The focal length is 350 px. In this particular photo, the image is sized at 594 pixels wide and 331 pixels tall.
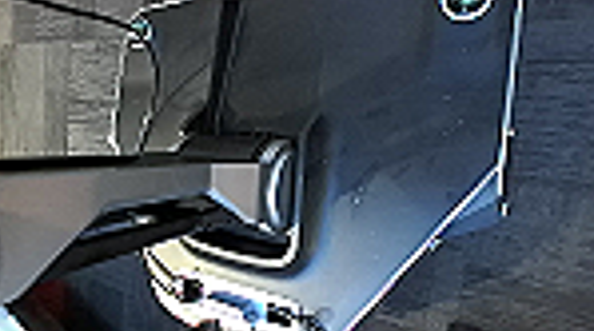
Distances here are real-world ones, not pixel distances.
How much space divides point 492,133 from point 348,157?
16.5cm

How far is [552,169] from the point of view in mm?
629

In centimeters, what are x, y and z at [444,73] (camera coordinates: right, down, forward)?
(17.6, -11.0, 43.0)

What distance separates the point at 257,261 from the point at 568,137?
1.844 ft

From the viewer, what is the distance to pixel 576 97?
612mm

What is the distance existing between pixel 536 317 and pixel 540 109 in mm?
368

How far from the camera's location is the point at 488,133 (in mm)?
408

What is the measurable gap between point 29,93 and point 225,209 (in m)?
1.35

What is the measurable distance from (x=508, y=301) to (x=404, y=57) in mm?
507

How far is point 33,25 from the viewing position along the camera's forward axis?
123.4 cm

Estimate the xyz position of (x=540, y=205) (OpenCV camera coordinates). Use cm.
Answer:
(42.6, 7.1, 63.8)

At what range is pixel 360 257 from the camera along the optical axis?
0.45 metres

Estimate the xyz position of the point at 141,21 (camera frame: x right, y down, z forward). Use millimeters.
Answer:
(-295, -273, 644)

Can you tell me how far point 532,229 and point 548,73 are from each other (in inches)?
10.69

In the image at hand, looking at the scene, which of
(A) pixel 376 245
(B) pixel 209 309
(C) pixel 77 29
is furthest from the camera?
(C) pixel 77 29

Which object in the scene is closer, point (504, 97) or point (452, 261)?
point (504, 97)

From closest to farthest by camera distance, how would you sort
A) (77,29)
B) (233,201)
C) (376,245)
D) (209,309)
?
1. (233,201)
2. (376,245)
3. (209,309)
4. (77,29)

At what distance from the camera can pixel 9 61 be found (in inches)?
51.81

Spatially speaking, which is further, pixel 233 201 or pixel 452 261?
pixel 452 261

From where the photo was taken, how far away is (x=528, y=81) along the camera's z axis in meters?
0.64

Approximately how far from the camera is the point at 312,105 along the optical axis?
52.4cm

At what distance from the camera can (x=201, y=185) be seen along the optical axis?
0.34 metres
